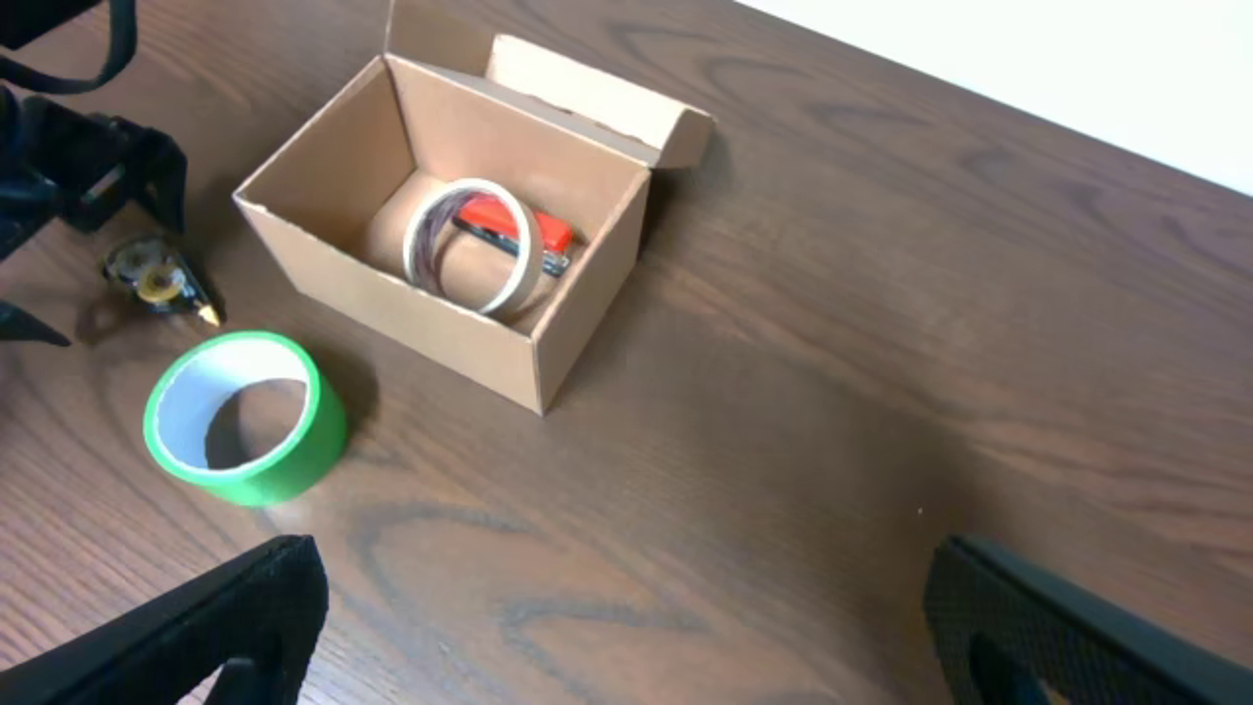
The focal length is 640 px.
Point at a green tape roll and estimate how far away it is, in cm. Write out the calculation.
Pixel: (245, 359)
Edges: (181, 356), (308, 484)
Size in pixels = √((308 − 181)² + (484 − 356)²) = 180 px
Real size ≈ 9.8 cm
Depth = focal length × real size / size in pixels = 640 × 9.8 / 180 = 34.8 cm
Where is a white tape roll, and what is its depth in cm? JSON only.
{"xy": [466, 187], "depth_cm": 40.3}
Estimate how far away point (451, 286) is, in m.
0.437
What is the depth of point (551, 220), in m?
0.432
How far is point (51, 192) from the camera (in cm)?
31.1
